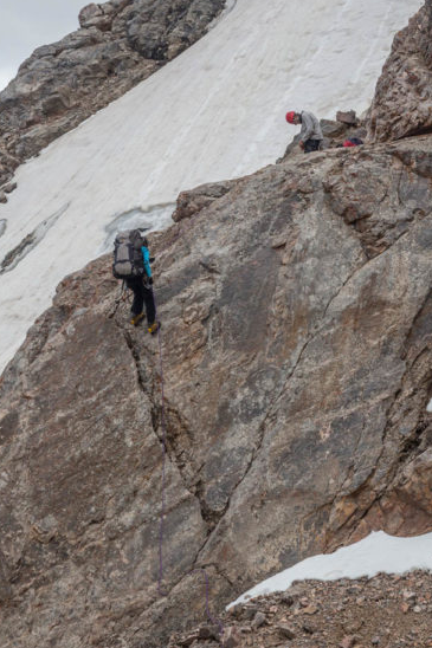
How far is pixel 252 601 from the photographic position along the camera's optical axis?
769cm

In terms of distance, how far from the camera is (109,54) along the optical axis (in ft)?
110

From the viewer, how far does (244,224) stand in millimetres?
10580

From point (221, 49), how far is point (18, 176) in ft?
34.9

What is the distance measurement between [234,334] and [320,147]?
660 cm

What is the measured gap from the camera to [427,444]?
8.04 meters

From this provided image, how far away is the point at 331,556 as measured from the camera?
784cm

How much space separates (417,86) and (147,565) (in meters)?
9.40

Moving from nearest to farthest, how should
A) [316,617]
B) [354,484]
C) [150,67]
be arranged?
[316,617]
[354,484]
[150,67]

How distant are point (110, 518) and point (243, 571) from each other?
2.01m

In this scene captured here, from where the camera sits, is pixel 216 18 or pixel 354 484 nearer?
pixel 354 484

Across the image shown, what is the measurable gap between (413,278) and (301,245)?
5.75 feet

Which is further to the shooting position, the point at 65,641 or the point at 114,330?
the point at 114,330

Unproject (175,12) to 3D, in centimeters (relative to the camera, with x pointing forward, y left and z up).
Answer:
(3355, 208, 1609)

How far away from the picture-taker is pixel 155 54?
3270 centimetres

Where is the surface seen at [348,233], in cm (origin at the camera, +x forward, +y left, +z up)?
(996, -203, 138)

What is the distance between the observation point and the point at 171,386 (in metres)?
9.64

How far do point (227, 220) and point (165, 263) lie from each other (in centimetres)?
127

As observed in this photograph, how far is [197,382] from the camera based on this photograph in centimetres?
956

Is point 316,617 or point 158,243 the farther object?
point 158,243

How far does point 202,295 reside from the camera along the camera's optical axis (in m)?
10.1

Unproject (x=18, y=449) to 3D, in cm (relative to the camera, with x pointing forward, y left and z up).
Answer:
(978, 295, -188)

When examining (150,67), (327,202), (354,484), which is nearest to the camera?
(354,484)
